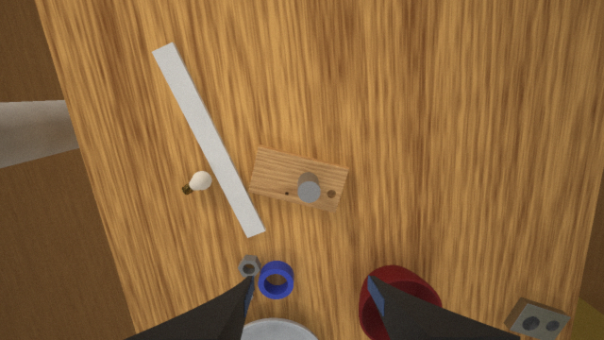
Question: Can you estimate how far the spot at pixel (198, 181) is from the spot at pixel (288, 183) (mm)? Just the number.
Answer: 106

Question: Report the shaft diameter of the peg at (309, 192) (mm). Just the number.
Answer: 25

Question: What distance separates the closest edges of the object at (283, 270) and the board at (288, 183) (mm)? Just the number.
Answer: 91

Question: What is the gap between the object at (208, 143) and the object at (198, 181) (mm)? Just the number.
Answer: 5

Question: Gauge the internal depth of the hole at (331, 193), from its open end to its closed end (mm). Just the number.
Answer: 6

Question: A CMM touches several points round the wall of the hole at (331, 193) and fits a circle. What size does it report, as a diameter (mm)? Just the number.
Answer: 11

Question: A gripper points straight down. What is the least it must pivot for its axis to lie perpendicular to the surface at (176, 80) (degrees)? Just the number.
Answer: 0

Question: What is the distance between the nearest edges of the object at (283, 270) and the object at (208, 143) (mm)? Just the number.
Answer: 47

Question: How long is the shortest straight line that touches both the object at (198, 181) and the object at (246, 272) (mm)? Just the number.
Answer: 106

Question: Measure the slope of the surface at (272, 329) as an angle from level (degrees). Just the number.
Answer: 1

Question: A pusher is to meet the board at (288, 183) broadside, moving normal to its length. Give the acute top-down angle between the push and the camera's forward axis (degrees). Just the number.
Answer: 14

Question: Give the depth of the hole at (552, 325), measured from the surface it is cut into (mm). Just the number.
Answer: 7

